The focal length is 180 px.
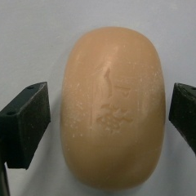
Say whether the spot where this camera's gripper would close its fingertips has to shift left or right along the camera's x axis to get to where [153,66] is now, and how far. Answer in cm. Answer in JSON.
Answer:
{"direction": "right", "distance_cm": 2.4}

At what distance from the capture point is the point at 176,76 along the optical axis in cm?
12.0

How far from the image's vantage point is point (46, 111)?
0.097 meters

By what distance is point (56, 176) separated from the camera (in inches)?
4.34

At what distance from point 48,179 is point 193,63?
0.401 ft

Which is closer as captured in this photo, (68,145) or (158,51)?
(68,145)

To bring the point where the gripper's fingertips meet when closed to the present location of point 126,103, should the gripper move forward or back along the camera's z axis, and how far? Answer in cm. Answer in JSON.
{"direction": "back", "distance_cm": 1.9}

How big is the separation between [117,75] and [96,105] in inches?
0.74

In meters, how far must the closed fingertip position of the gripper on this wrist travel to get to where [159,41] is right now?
0.054

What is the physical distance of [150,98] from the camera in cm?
9.1

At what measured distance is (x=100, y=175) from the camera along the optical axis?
9.0 cm

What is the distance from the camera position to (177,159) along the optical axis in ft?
0.369

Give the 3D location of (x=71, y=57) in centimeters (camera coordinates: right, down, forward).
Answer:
(-1.5, -2.3, 10.1)

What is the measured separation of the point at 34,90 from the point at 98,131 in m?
0.037

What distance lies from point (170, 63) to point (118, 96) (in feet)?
0.185

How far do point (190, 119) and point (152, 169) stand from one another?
0.030m

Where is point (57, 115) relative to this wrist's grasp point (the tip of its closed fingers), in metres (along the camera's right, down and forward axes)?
(-0.032, 0.016, 0.008)

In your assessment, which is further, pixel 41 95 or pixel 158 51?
pixel 158 51

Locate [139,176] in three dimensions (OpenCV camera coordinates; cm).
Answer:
(2.1, 4.0, 9.0)

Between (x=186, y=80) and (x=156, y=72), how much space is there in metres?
0.041

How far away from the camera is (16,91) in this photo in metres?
0.117

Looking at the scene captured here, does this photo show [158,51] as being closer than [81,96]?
No

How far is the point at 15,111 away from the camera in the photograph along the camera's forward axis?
0.069 metres

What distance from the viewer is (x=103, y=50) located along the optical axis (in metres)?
0.096

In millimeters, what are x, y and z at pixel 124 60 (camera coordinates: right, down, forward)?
(14, -19, 93)
